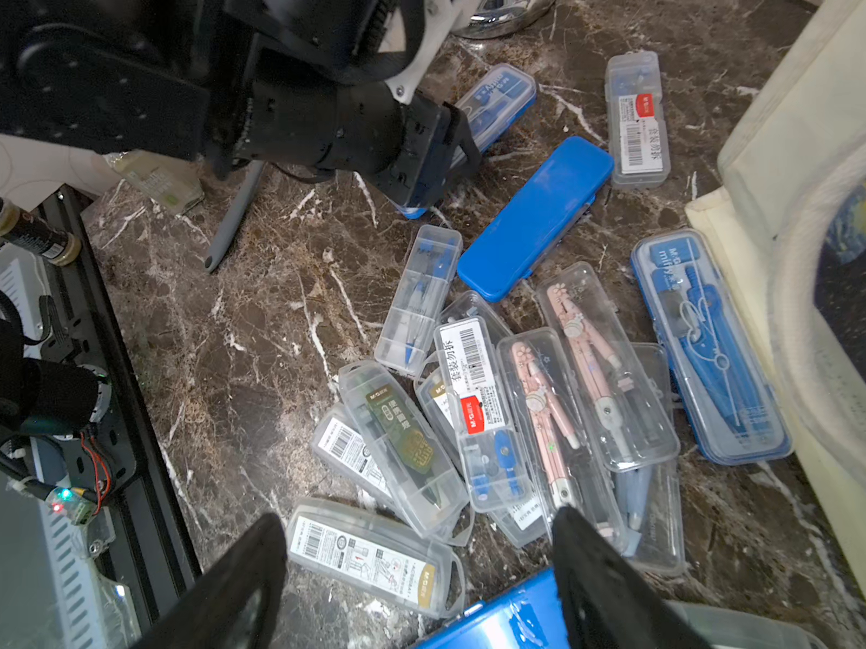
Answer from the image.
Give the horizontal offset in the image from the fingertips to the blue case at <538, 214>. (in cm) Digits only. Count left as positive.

-10.2

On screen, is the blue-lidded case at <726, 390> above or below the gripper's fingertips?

above

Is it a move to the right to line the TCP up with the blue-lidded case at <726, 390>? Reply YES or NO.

YES

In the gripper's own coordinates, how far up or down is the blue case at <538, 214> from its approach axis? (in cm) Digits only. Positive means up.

2.6

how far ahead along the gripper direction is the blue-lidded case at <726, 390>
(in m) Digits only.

0.137

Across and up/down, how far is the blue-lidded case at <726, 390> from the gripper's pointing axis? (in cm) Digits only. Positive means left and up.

-20.6, -5.9

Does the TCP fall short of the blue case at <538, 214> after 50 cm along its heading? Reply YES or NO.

NO

